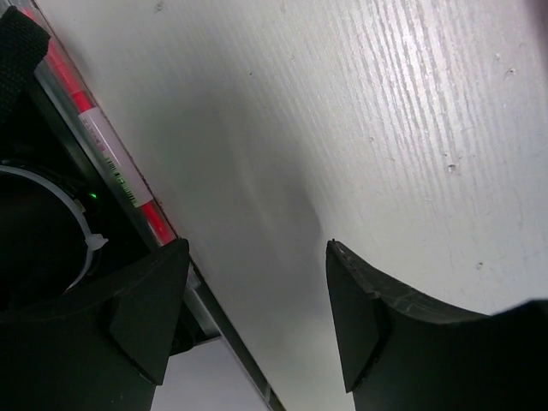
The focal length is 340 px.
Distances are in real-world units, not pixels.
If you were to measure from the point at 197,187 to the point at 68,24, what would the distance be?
0.282ft

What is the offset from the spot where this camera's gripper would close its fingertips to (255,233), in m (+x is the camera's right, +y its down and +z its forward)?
(-0.001, -0.004, 0.020)

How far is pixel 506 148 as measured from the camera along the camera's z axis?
0.466ft

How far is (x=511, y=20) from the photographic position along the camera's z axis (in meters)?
0.12

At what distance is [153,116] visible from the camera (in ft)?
0.49

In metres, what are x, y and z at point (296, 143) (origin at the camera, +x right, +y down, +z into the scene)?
(0.013, -0.029, 0.150)

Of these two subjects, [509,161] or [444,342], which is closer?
[444,342]

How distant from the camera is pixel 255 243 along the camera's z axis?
17.1cm

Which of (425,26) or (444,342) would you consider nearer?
(444,342)

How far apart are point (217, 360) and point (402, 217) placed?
0.441ft

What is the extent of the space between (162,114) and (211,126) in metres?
0.02

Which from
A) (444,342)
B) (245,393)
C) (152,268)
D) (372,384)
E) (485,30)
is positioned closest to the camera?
(444,342)

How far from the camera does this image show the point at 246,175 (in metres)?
0.16

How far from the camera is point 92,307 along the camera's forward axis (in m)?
0.07

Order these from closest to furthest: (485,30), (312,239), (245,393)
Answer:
1. (485,30)
2. (312,239)
3. (245,393)

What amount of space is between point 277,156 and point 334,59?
0.05m

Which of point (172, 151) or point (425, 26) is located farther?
point (172, 151)

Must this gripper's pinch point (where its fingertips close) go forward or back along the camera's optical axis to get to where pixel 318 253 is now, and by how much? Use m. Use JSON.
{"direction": "forward", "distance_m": 0.021}

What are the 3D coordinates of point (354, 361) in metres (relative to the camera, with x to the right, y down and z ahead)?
(0.026, 0.045, 0.099)

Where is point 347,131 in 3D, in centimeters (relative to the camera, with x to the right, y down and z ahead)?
(3.4, -3.3, 14.5)

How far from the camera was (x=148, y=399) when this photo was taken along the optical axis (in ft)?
0.34

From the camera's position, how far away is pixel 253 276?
0.18 meters

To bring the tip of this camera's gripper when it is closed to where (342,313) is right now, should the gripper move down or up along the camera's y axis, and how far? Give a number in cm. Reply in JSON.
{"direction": "down", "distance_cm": 1.9}

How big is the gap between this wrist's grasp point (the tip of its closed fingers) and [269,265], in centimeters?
3.0

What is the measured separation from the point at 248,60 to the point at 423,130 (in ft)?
0.26

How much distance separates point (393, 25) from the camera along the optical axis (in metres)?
0.13

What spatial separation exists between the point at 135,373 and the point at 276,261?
9.3cm
